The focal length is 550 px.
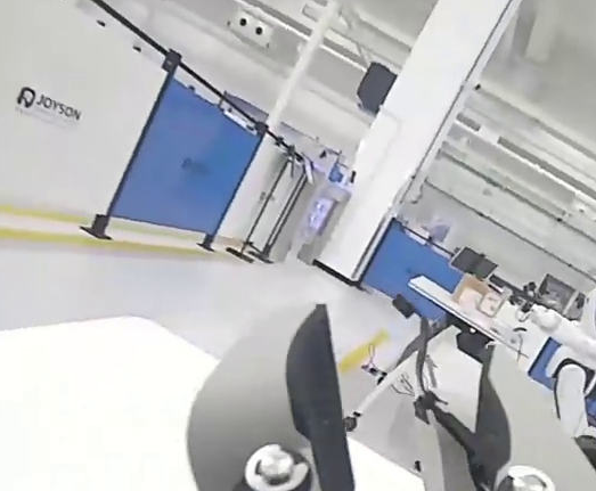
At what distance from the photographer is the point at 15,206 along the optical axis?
9.545 ft

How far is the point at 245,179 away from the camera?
4.72 meters

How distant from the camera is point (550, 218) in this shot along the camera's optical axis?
5808 mm

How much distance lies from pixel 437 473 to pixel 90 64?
301.8 centimetres

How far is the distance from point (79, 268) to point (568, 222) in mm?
4913

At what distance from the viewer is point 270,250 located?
19.135 feet

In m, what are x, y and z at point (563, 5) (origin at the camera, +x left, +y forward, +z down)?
(-2.236, 4.700, -2.067)

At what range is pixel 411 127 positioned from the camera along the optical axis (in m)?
4.81

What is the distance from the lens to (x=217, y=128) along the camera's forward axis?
4019 millimetres

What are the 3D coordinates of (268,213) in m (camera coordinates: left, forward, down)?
(0.270, 5.550, -0.296)

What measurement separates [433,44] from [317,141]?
1.91 m

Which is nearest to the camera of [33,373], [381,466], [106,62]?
[33,373]

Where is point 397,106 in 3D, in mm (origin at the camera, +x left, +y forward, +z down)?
(-840, 4815, -1167)

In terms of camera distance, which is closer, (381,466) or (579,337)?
(381,466)

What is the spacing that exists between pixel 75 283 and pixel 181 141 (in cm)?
141.9

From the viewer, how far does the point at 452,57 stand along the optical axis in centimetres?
438.3

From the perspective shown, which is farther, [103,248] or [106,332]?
[103,248]

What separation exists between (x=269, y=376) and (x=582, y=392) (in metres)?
2.84

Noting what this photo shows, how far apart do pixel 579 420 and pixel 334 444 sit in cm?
286.6

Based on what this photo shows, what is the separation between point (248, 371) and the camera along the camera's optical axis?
0.10 metres

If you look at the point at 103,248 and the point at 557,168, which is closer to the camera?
the point at 103,248

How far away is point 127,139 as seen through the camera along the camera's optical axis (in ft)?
10.89

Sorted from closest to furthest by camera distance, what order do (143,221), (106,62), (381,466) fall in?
(381,466) → (106,62) → (143,221)
